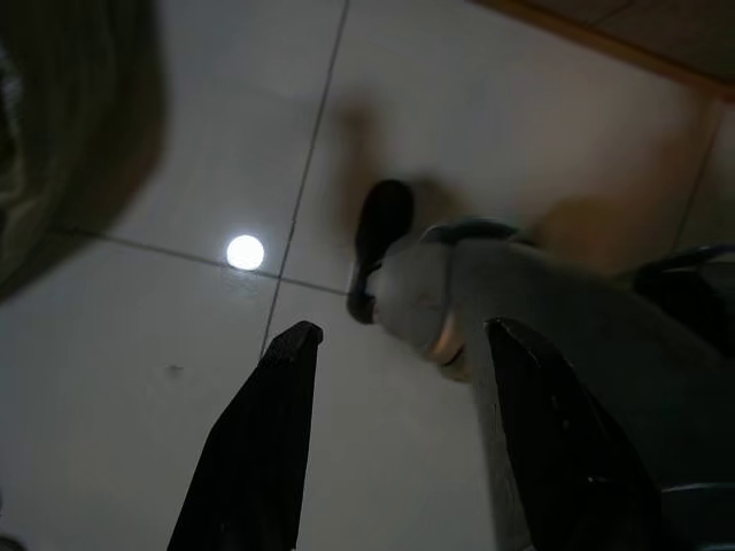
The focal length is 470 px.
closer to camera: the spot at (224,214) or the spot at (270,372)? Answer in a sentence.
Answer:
The spot at (270,372) is in front.
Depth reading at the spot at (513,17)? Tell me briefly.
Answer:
62.6 cm, roughly.
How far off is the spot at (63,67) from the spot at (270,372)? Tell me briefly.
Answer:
Around 38.9 cm, point to point.
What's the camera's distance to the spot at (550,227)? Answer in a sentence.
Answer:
The camera is 68.5 cm from the spot at (550,227).
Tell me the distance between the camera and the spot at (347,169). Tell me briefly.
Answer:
Approximately 62.8 cm.
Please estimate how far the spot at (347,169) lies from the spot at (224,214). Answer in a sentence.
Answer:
My estimate is 17.4 cm.
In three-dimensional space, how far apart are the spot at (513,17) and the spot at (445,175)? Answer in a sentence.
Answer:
I'd say 22.8 cm.
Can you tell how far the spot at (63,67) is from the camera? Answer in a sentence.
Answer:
It's about 35.7 cm away.
